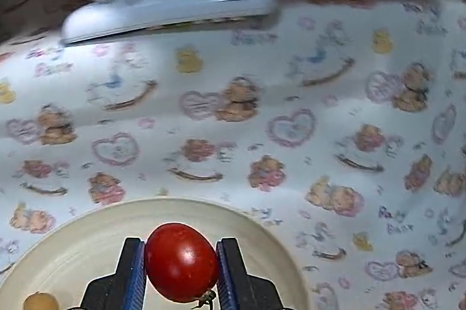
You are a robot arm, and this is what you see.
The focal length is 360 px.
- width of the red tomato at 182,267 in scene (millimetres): 27
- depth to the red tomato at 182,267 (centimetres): 10.9
